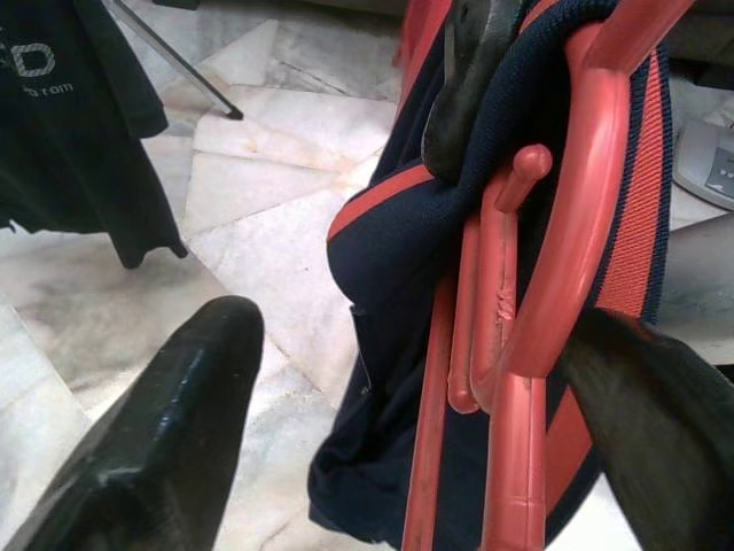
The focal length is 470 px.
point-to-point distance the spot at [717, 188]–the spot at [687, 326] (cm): 105.5
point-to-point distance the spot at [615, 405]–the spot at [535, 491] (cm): 2.2
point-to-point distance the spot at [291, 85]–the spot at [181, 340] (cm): 121.9
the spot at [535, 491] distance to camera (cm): 8.6
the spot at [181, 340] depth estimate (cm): 7.5
